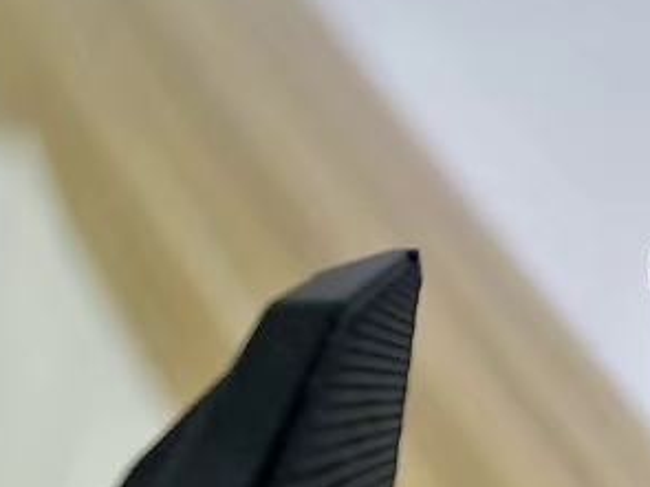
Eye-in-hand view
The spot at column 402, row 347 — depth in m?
about 0.090 meters
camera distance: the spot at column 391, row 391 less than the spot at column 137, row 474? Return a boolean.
false
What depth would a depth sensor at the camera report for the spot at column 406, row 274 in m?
about 0.090 meters
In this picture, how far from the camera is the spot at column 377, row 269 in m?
about 0.086 meters
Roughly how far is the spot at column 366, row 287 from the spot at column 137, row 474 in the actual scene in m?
about 0.029 meters
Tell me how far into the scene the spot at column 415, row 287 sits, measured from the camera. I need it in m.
about 0.095 meters
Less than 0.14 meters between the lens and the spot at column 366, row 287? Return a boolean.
true
